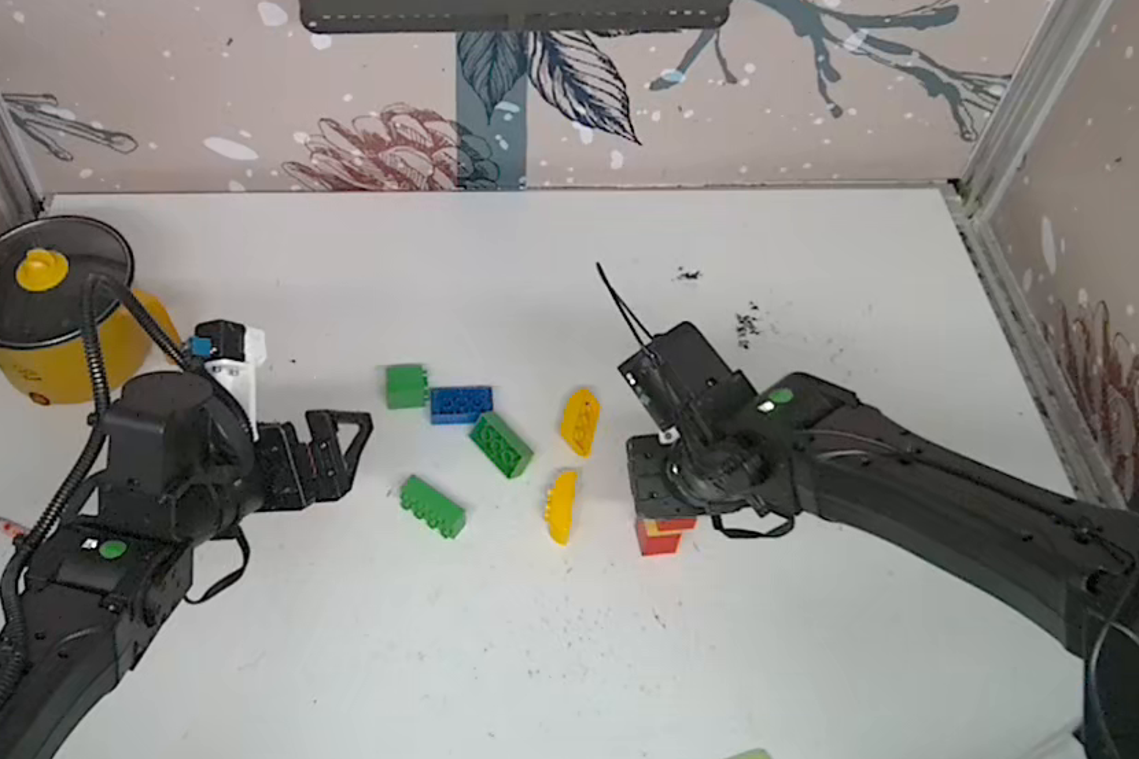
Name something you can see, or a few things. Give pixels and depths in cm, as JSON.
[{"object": "green long lego brick", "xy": [502, 448], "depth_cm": 97.9}, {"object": "blue lego brick", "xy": [449, 405], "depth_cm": 101.5}]
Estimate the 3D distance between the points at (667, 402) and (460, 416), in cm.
34.0
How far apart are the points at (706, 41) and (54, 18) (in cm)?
72.4
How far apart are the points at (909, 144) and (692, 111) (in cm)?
27.3
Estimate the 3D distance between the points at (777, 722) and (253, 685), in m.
0.45
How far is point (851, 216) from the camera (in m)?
1.22
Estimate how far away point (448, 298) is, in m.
1.09
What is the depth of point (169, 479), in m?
0.64
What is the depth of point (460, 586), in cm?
91.8
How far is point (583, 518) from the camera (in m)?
0.96
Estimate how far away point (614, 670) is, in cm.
86.9
